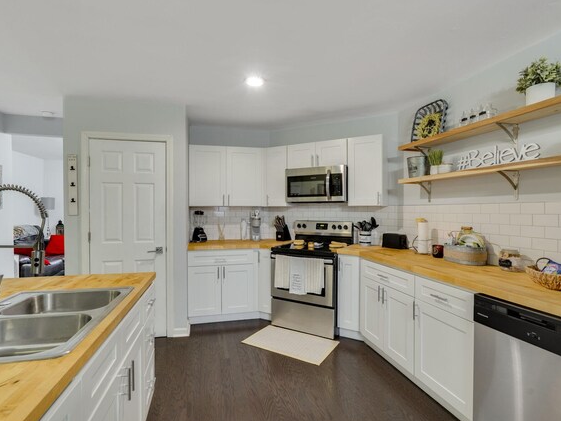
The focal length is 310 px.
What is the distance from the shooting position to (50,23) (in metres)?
1.82

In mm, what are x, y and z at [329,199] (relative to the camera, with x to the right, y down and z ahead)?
(556, -124, 3461)

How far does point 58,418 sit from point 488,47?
9.42 ft

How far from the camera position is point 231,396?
2.20 meters

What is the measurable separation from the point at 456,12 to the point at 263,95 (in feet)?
5.55

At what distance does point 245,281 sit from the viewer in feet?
11.6

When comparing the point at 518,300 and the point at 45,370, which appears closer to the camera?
the point at 45,370

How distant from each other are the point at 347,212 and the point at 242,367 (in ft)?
6.84

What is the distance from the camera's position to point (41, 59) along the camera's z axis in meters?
2.26

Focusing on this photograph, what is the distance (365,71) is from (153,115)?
2.10m

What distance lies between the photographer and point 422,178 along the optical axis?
2.67 meters

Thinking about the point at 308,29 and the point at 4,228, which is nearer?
the point at 308,29

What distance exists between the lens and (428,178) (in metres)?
2.61

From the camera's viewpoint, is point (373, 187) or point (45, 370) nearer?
point (45, 370)

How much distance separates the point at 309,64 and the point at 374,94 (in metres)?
0.91

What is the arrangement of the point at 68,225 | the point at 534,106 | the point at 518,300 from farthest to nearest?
1. the point at 68,225
2. the point at 534,106
3. the point at 518,300

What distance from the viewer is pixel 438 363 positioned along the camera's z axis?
1.98 m

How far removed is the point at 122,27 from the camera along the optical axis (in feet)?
6.11

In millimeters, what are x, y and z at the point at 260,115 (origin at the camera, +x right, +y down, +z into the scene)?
(-229, -1104, 3577)

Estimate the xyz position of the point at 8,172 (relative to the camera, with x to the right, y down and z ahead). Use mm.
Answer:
(-3372, -471, 3854)

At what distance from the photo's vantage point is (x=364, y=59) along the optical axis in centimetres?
223

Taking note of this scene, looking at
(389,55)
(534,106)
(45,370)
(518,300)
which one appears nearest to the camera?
(45,370)

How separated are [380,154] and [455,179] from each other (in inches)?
32.6
